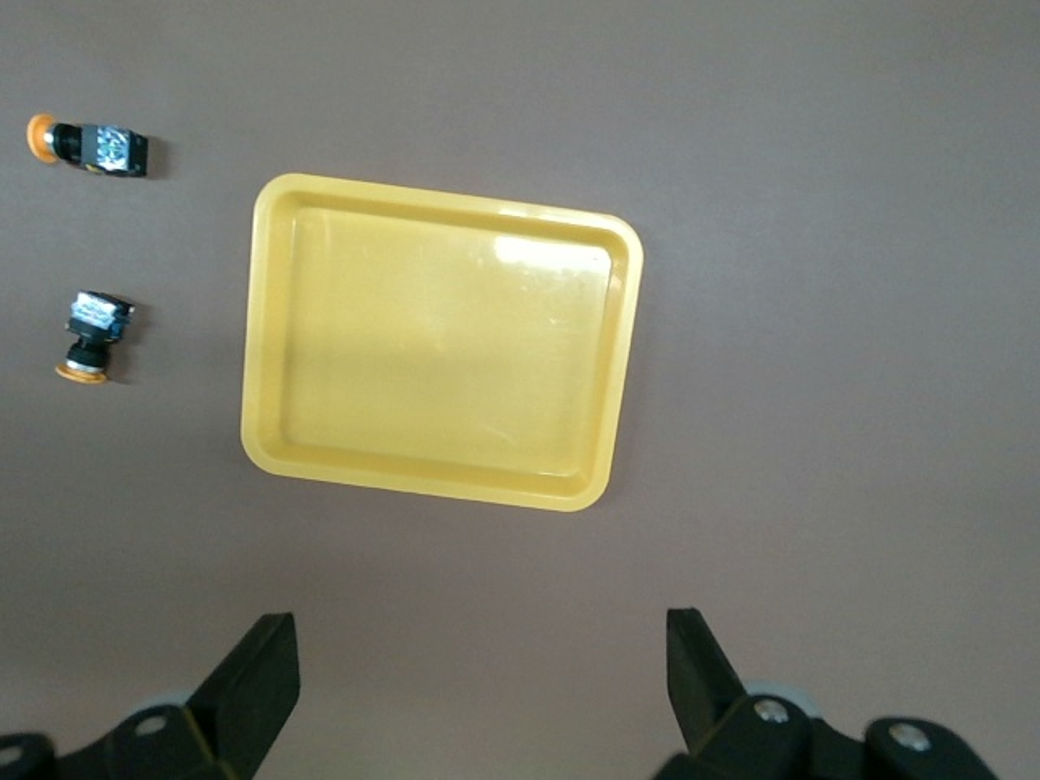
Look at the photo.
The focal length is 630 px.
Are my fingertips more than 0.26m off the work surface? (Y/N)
Y
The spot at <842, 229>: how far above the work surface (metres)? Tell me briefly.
Measured up from the work surface, the spot at <842, 229> is at 0.000m.
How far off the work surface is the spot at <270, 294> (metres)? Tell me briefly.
Measured up from the work surface, the spot at <270, 294> is at 0.020m.
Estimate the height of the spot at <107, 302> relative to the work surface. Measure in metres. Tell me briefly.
The spot at <107, 302> is 0.022m above the work surface.
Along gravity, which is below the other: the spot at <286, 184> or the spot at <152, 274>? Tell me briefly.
Of the spot at <286, 184> and the spot at <152, 274>, the spot at <152, 274> is lower.
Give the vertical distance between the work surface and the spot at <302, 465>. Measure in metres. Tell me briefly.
The spot at <302, 465> is 0.029m above the work surface.
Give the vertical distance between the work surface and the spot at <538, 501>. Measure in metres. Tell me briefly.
Measured up from the work surface, the spot at <538, 501> is at 0.027m.
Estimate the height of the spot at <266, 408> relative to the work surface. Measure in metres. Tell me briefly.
Measured up from the work surface, the spot at <266, 408> is at 0.017m.
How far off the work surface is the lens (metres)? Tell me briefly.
The camera is 0.572m above the work surface.
